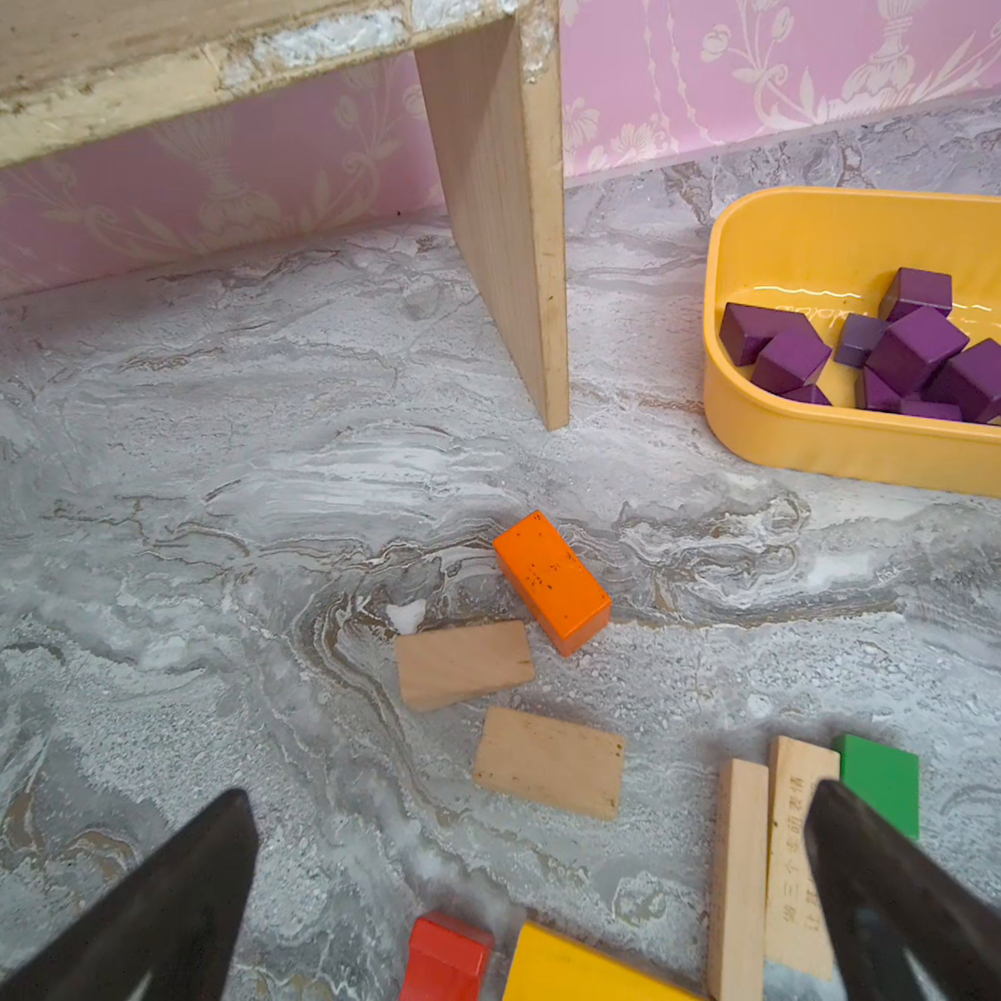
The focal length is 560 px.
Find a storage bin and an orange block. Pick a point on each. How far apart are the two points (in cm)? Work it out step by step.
Storage bin: at (909, 460), depth: about 27.6 cm
Orange block: at (550, 581), depth: about 26.7 cm
Gap in the image plane: about 18.6 cm
Depth gap = 27.6 - 26.7 = 0.9 cm
Straight-line distance = sqrt(gap in the image plane^2 + depth gap^2) = sqrt(18.6^2 + 0.9^2) = 18.6 cm
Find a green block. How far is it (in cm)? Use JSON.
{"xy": [880, 783], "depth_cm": 22.9}
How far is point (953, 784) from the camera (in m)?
0.240
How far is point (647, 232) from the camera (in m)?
0.429
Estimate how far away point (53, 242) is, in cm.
45.3
